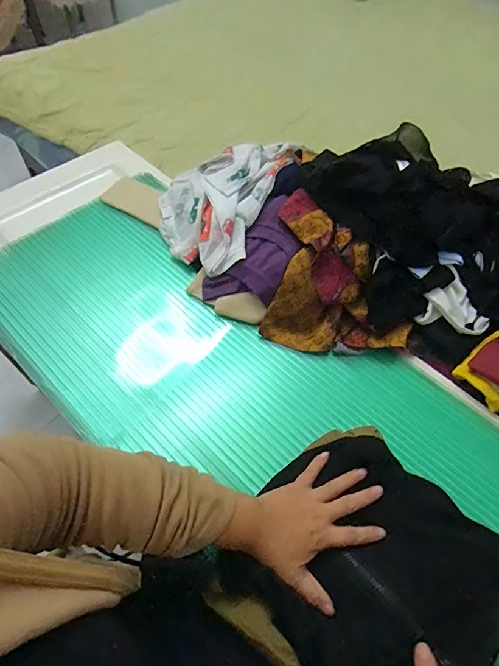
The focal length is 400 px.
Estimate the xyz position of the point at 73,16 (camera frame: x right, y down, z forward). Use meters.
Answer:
(-0.911, -1.635, 2.067)

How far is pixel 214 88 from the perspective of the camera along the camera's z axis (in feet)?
3.570

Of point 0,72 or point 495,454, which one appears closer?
point 495,454

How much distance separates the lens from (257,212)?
64.6 centimetres

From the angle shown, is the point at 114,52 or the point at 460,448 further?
the point at 114,52

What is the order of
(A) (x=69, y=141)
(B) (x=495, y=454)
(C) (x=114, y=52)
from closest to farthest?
1. (B) (x=495, y=454)
2. (A) (x=69, y=141)
3. (C) (x=114, y=52)

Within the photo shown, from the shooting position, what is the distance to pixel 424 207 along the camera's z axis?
601mm

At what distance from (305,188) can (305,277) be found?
0.146 m

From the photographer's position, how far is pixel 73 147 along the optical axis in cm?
98.6

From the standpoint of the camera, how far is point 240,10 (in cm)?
128.9

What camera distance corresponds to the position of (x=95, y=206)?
0.772 meters

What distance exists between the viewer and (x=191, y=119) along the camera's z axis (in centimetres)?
104.3

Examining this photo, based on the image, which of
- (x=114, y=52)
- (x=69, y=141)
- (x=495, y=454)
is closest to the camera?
(x=495, y=454)

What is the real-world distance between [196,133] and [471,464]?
3.128ft

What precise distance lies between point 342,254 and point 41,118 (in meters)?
0.881

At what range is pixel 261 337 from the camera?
24.78 inches

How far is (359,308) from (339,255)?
8.5 cm

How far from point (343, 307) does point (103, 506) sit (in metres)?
0.421

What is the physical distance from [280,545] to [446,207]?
0.541 m

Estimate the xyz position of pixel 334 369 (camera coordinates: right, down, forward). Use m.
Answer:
(0.133, 0.057, 0.624)

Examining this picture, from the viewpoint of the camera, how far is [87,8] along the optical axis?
83.12 inches

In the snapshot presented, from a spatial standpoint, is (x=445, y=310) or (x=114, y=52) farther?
(x=114, y=52)

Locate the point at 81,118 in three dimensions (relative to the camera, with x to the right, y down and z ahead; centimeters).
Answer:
(-42.5, -54.4, 101.3)
